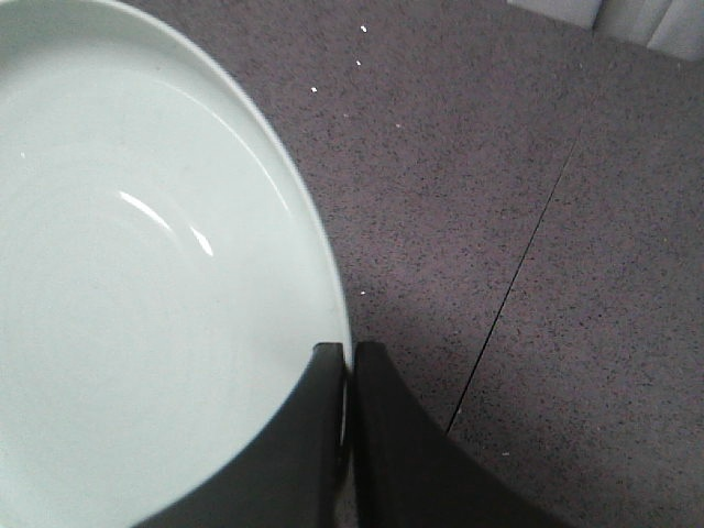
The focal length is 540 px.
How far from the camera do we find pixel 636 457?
0.388m

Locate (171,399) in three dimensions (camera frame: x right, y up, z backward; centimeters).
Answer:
(-5.1, -4.3, -15.4)

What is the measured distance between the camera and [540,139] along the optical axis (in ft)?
1.703

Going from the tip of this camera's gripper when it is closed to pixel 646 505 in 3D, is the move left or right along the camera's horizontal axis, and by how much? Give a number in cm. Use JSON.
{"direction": "right", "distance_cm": 20.1}

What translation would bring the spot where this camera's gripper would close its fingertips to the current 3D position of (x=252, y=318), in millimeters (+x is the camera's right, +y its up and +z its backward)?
(-27, 10, -27)

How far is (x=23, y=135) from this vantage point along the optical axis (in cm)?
16.2

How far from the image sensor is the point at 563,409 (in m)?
0.404

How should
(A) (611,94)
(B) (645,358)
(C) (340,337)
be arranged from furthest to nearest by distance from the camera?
(A) (611,94) → (B) (645,358) → (C) (340,337)

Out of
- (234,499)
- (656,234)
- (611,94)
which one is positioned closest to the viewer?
(234,499)

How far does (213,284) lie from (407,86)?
17.61 inches

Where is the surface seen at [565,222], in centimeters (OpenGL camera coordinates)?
(18.6, 2.1, -47.7)

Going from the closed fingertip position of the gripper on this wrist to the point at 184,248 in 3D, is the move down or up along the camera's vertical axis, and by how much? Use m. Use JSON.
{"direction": "up", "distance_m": 0.030}

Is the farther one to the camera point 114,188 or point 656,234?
point 656,234

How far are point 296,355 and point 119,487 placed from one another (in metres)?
0.067

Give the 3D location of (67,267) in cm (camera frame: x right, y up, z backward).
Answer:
(-8.5, -0.6, -16.2)

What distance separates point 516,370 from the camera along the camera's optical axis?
0.418m

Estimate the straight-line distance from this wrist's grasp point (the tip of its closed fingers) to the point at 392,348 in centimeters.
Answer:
31.3

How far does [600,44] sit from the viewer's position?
570 mm

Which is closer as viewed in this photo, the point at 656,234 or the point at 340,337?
the point at 340,337

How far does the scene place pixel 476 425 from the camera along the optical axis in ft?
1.315

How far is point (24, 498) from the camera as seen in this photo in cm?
16.3

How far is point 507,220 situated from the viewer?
47.8 centimetres

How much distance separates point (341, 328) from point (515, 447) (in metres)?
0.313

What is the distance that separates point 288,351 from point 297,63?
48.6 centimetres

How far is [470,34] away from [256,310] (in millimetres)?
522

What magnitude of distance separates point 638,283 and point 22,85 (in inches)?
17.60

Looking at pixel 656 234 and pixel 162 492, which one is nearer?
pixel 162 492
